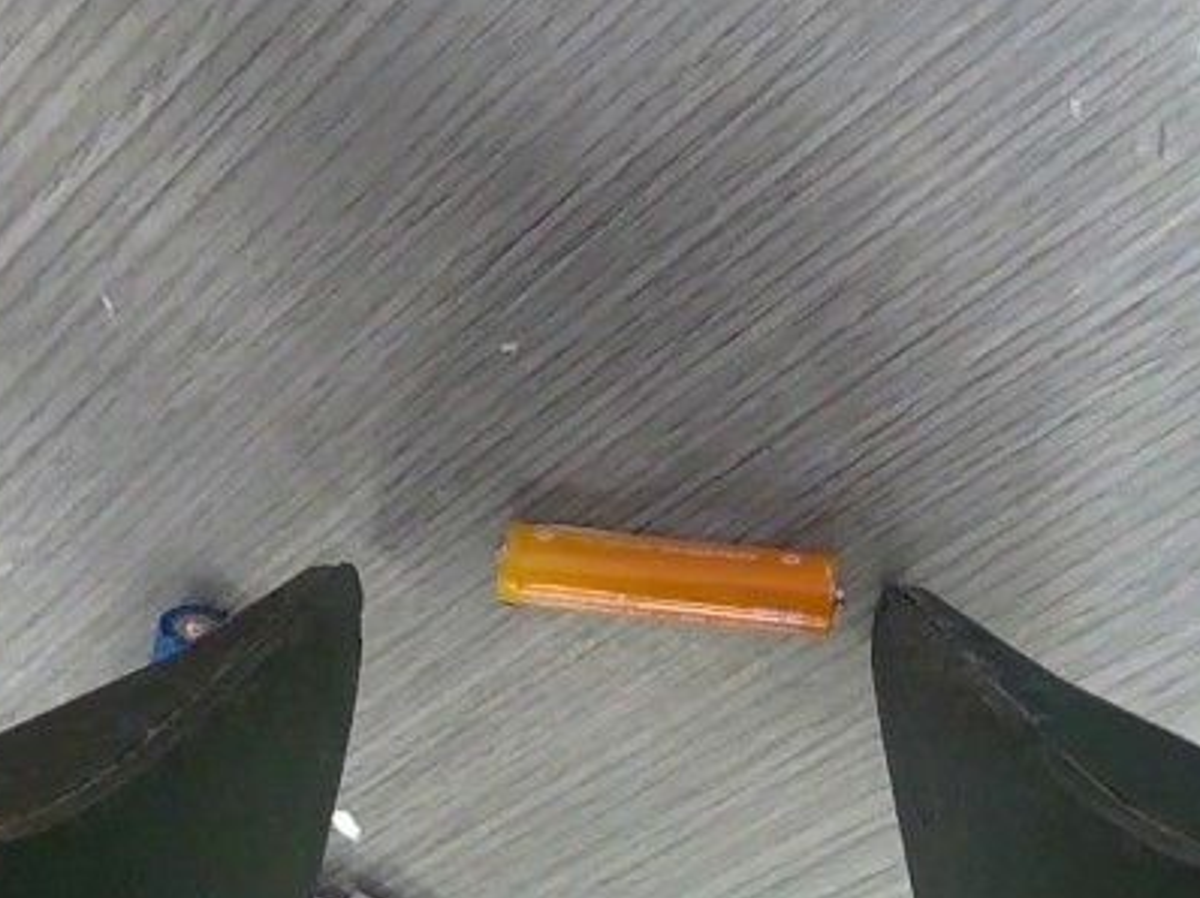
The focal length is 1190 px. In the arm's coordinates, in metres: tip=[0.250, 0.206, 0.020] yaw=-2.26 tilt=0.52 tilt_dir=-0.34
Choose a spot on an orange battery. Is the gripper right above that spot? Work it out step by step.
Orange battery: at (565, 568)
Where the gripper would land: (612, 611)
Gap right in the image ≈ -0.005 m
Gap up in the image ≈ 0.006 m
Image right, in the arm's axes = (cos(yaw), sin(yaw)) = (cos(-2.26), sin(-2.26)) = (-0.636, -0.772)
Image up, in the arm's axes = (-sin(yaw), cos(yaw)) = (0.772, -0.636)
Move = gap right · image right + gap up · image up = -0.005 · (-0.636, -0.772) + 0.006 · (0.772, -0.636) = (0.008, 0.000) m
Target = tip + move = (0.250, 0.206) + (0.008, 0.000) = (0.258, 0.206) m
Distance to move = √(0.008² + 0.000²) = 0.008 m
Lined up (within 0.02 m)? 0.008 < 0.02, so yes
